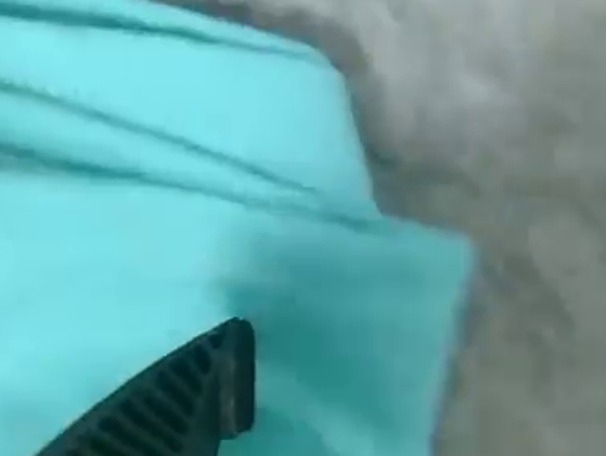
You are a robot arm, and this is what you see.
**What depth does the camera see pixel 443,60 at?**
Depth: 5.0 inches.

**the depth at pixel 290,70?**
The camera is 4.8 inches from pixel 290,70.

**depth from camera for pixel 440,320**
Depth: 5.4 inches.

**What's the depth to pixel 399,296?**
Its depth is about 5.2 inches.

